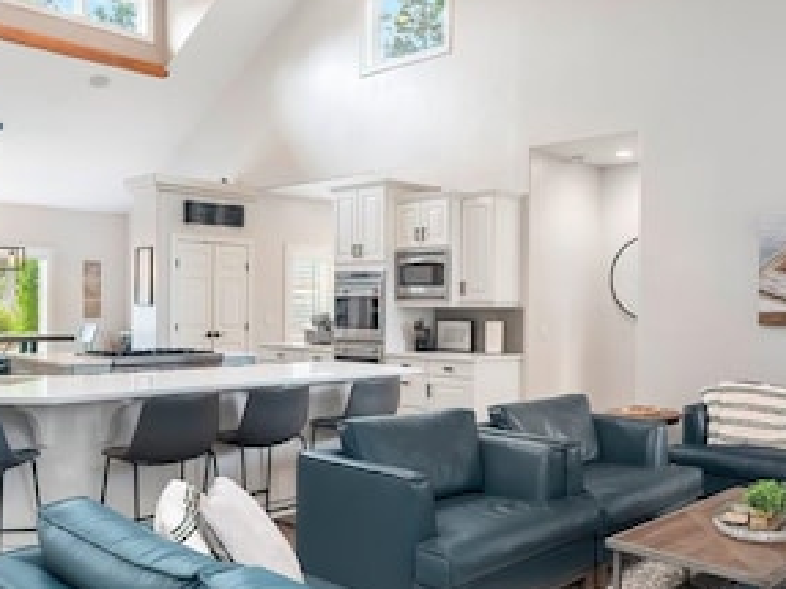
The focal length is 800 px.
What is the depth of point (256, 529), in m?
1.978
